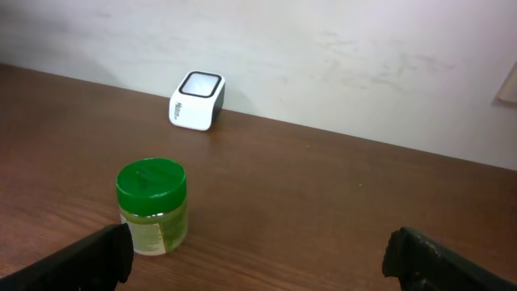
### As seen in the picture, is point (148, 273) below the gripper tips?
yes

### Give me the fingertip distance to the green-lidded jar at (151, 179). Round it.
0.19 m

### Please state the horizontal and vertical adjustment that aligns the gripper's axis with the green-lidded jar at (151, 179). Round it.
0.10 m left; 0.07 m down

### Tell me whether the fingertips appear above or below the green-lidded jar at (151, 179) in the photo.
below

